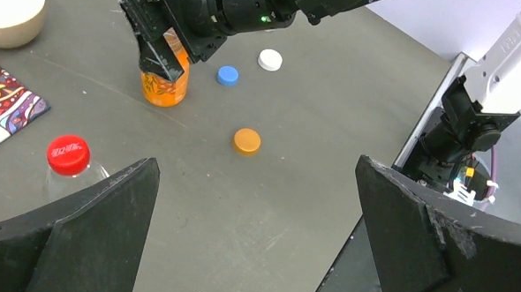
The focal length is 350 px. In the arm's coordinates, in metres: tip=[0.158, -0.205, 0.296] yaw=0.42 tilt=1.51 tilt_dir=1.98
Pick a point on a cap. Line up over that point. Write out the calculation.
Cap: pixel (67, 152)
Going straight down, the gripper lands at: (198, 290)
Error right in the picture ≈ -0.121 m
Error up in the picture ≈ 0.063 m
Picture right, in the arm's axes = (cos(yaw), sin(yaw)) = (cos(0.42), sin(0.42)) = (0.913, 0.408)
Picture up, in the arm's axes = (-sin(yaw), cos(yaw)) = (-0.408, 0.913)
Move = error right × picture right + error up × picture up = -0.121 × (0.913, 0.408) + 0.063 × (-0.408, 0.913) = (-0.136, 0.008) m
Target = tip + move = (0.158, -0.205) + (-0.136, 0.008) = (0.022, -0.197) m
Length of the move = √((-0.136)² + 0.008²) = 0.136 m
Lined up to begin with (within 0.02 m)? 0.136 ≥ 0.02, so no
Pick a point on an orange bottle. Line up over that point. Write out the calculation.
Orange bottle: pixel (163, 93)
Going straight down, the gripper lands at: (198, 290)
Error right in the picture ≈ -0.075 m
Error up in the picture ≈ 0.237 m
Picture right, in the arm's axes = (cos(yaw), sin(yaw)) = (cos(0.42), sin(0.42)) = (0.913, 0.408)
Picture up, in the arm's axes = (-sin(yaw), cos(yaw)) = (-0.408, 0.913)
Move = error right × picture right + error up × picture up = -0.075 × (0.913, 0.408) + 0.237 × (-0.408, 0.913) = (-0.165, 0.186) m
Target = tip + move = (0.158, -0.205) + (-0.165, 0.186) = (-0.007, -0.019) m
Length of the move = √((-0.165)² + 0.186²) = 0.249 m
Lined up to begin with (within 0.02 m)? 0.249 ≥ 0.02, so no
